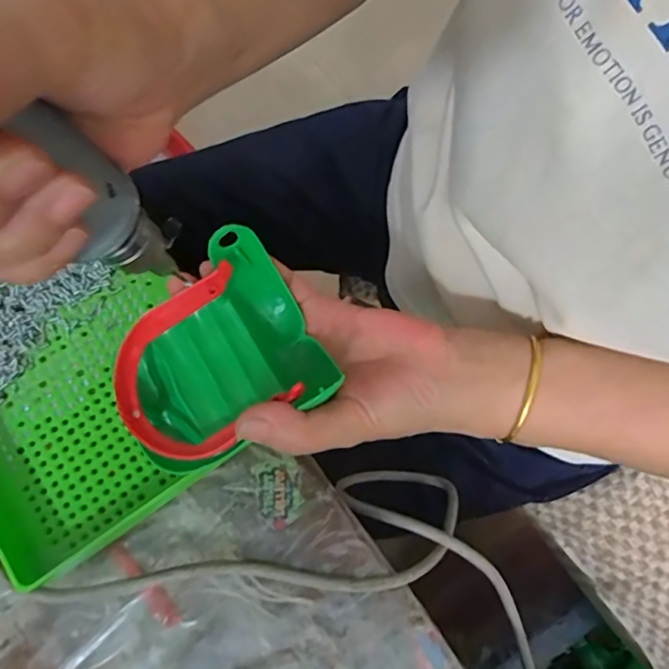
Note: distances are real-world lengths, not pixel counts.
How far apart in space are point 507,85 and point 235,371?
0.571 ft

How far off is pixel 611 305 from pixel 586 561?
1.165ft

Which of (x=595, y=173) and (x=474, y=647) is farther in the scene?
(x=474, y=647)

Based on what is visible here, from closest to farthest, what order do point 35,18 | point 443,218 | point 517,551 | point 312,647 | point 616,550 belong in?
point 35,18
point 312,647
point 443,218
point 616,550
point 517,551

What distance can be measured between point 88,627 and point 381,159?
42.3 centimetres

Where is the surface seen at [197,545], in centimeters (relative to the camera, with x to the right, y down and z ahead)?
(-7.8, 12.0, 29.7)

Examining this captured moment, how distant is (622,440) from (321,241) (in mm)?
327

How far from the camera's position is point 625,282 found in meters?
0.208

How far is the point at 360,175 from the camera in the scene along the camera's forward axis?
1.615ft

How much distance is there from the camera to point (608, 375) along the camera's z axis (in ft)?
0.853

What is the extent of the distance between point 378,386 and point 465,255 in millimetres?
121

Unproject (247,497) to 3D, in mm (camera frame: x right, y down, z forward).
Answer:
(-51, 96, 307)

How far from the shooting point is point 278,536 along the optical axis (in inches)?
11.84

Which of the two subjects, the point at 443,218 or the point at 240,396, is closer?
the point at 240,396

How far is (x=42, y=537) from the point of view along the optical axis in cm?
28.6

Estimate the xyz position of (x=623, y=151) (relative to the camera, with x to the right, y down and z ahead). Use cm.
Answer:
(10.3, -6.5, 18.6)

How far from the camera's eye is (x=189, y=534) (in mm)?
299

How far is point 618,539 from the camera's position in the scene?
1.496ft

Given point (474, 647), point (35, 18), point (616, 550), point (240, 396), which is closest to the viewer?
point (35, 18)

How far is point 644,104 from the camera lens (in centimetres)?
17.5

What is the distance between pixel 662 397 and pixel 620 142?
0.137 metres

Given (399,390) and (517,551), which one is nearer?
(399,390)

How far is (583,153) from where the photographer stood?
19.9 cm
